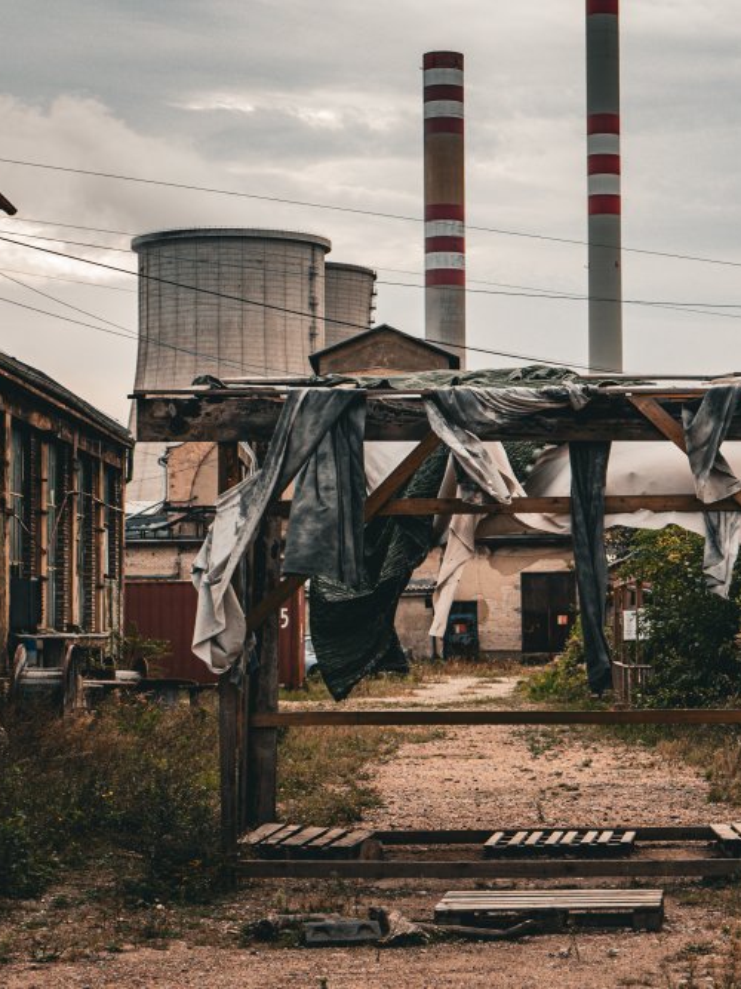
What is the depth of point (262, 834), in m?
10.91
